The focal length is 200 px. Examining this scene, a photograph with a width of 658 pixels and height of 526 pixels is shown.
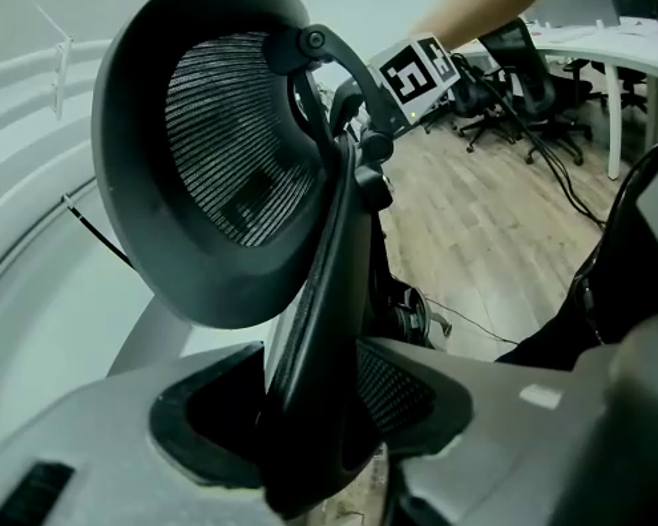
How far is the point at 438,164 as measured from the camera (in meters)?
1.685

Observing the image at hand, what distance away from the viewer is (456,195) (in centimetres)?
134.6

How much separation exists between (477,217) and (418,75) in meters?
1.300

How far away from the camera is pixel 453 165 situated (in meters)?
1.533

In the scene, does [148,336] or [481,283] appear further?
[481,283]

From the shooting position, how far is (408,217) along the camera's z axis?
5.045 feet

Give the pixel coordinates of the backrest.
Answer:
(218, 161)

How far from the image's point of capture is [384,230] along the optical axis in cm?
161.6

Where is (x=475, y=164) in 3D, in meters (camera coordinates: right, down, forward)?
(1.228, -0.779, 1.381)

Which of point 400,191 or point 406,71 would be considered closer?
point 406,71

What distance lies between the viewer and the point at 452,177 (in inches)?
57.88

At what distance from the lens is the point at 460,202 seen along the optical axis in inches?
50.60

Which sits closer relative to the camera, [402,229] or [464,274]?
[464,274]

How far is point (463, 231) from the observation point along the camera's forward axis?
45.54 inches

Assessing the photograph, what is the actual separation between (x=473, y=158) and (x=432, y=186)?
17.99 inches

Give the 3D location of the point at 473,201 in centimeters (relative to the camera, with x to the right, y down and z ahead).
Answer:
(101.0, -40.3, 122.0)

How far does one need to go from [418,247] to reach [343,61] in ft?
4.174

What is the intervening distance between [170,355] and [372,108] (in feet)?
3.407
